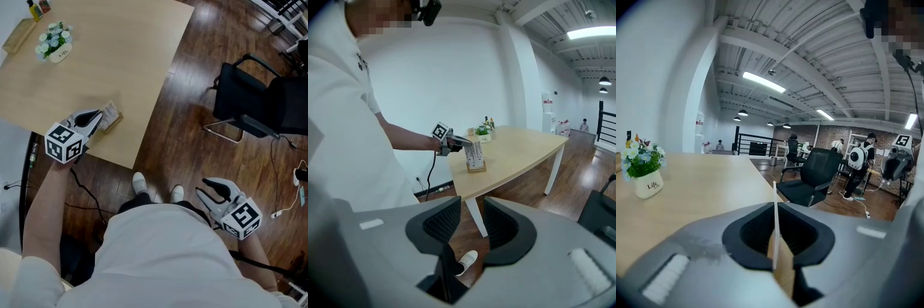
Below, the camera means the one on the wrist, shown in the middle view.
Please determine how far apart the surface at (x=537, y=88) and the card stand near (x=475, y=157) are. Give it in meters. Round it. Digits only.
1.72

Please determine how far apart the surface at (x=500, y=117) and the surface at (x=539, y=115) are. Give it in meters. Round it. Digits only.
0.81

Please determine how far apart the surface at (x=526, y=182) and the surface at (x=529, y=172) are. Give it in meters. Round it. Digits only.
0.25

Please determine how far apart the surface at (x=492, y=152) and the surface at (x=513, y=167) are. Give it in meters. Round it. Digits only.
0.24

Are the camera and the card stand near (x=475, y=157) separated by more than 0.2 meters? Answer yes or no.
yes

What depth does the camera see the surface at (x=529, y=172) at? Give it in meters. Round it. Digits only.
1.22

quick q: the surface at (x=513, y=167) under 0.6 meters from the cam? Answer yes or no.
yes

